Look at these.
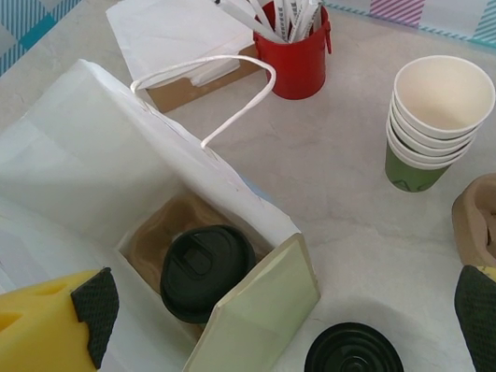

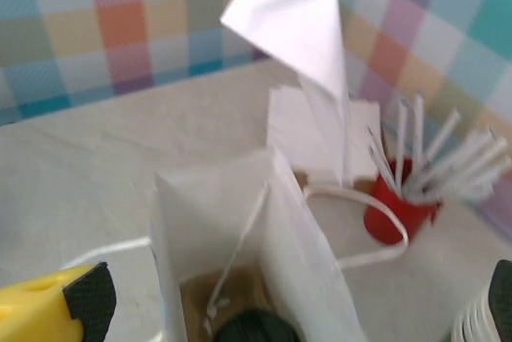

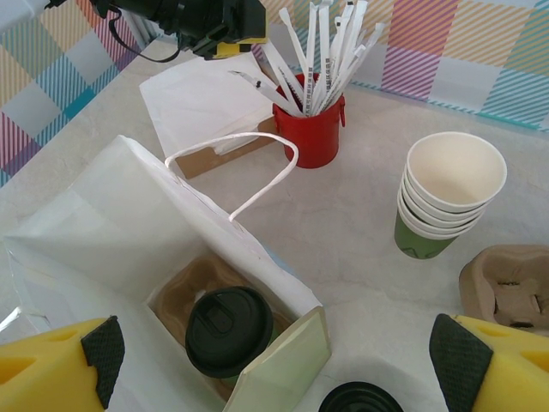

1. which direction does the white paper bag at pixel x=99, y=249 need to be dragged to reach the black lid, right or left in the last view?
right
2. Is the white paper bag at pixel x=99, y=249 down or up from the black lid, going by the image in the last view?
up
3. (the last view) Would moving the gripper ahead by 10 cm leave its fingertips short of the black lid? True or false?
true
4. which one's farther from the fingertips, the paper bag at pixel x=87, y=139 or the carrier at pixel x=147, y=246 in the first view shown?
the carrier
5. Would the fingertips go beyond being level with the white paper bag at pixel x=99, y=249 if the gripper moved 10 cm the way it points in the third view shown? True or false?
false
